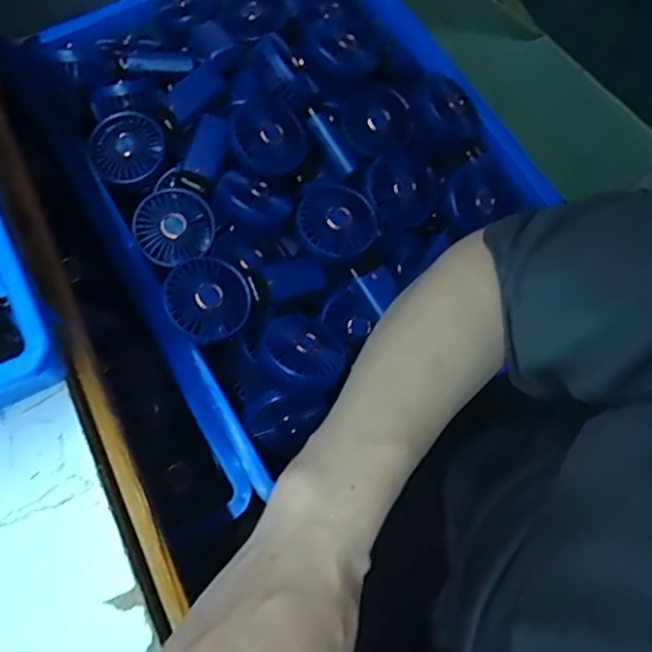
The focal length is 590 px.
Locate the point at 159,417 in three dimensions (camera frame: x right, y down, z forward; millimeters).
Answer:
(-171, 94, 601)

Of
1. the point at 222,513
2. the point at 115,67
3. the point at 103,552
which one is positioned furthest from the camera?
the point at 115,67

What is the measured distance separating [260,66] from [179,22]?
196 mm

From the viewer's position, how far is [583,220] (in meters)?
0.329

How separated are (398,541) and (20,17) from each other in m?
1.175

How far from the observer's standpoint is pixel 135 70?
72.2cm

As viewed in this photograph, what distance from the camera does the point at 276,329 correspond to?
61.0 cm

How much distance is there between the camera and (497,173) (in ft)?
2.424

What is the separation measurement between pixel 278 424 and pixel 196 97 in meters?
0.409

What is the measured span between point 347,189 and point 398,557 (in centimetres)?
38.7

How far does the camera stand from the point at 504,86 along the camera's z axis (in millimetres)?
923

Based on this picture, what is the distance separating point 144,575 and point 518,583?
0.241 m

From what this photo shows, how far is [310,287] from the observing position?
2.163ft

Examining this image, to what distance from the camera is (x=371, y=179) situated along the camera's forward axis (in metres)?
0.664

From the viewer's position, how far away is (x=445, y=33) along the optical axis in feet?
3.125

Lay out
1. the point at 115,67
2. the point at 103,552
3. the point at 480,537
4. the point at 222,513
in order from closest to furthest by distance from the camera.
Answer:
the point at 103,552 < the point at 480,537 < the point at 222,513 < the point at 115,67

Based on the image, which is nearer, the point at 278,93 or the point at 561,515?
the point at 561,515

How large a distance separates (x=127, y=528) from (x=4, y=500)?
0.274ft

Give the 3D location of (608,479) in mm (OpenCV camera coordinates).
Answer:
(138, 75, 287)

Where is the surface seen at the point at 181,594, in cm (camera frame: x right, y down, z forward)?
(-9.9, 18.3, 40.0)

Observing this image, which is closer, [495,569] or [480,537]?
[495,569]

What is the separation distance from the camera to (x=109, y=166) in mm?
689

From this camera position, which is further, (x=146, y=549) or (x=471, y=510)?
(x=471, y=510)
